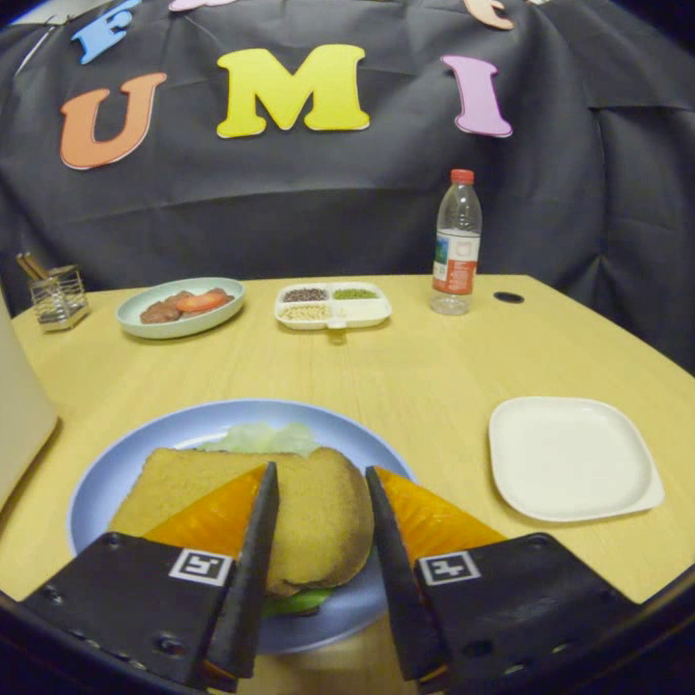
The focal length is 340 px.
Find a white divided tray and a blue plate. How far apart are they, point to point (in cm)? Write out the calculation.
White divided tray: pixel (328, 312), depth ~ 46.4 cm
Blue plate: pixel (198, 423), depth ~ 22.7 cm
Gap across the image ~ 14.2 cm
Depth gap = 46.4 - 22.7 = 23.7 cm
Total distance = sqrt(gap across the image**2 + depth gap**2) = sqrt(14.2**2 + 23.7**2) = 27.6 cm
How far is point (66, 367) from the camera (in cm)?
32.4
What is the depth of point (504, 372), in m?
0.32
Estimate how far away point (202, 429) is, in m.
0.23
